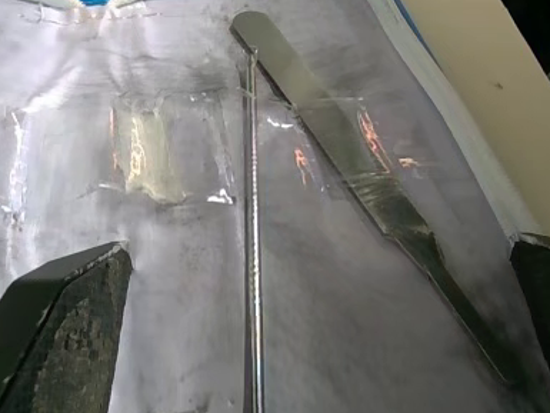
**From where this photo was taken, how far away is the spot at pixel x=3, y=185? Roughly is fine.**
0.11 m

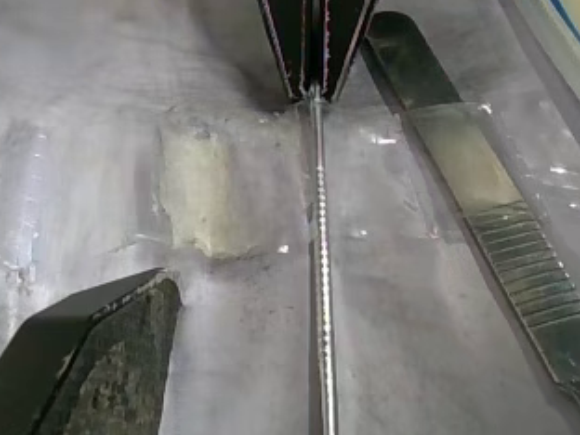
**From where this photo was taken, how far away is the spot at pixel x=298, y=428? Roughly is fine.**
0.09 m

